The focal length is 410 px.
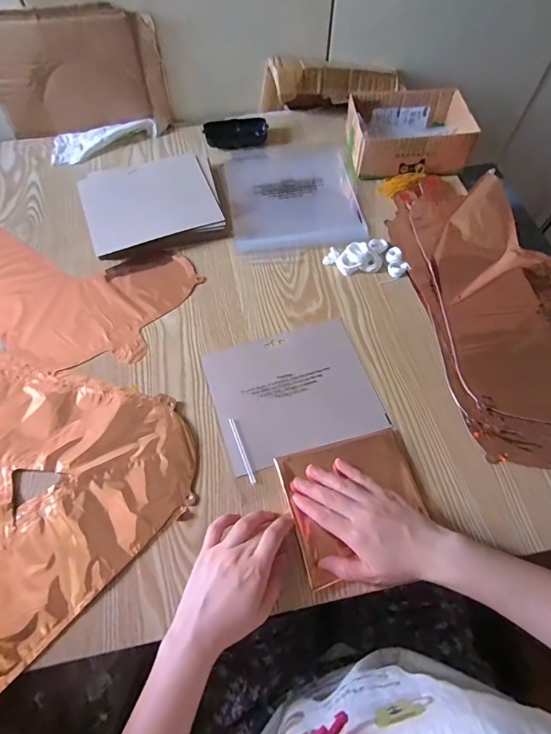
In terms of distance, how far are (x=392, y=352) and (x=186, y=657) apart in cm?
39.7

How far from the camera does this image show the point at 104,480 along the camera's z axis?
45.5 cm

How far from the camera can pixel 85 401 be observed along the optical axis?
0.50 metres

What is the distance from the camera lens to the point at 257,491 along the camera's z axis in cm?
45.0

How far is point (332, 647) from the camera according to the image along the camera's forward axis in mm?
517

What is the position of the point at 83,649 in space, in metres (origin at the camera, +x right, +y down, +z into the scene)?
(-0.177, 0.261, 0.376)

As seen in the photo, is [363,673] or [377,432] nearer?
[363,673]

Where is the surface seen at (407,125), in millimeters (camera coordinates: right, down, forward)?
(232, -426, 728)

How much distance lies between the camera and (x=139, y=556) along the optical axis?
0.42 m

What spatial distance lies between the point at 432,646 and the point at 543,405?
31.5cm

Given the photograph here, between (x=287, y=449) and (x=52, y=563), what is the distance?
26.9cm

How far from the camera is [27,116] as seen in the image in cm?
70.0

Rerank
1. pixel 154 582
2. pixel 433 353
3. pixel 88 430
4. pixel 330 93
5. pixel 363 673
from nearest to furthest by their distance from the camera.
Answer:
pixel 363 673, pixel 154 582, pixel 88 430, pixel 433 353, pixel 330 93

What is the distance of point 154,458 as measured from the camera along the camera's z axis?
46.7 cm

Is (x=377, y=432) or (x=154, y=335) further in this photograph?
(x=154, y=335)

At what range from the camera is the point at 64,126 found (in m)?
0.73

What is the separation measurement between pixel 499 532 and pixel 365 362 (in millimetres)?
235

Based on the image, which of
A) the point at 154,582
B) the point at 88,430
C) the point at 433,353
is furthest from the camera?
the point at 433,353

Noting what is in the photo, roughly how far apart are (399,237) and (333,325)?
0.19 m

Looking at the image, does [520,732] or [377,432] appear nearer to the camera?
[520,732]

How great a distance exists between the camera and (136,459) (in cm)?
46.6

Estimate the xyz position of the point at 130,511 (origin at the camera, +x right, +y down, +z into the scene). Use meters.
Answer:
(-0.156, 0.156, 0.440)

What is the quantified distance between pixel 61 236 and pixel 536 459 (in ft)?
2.36
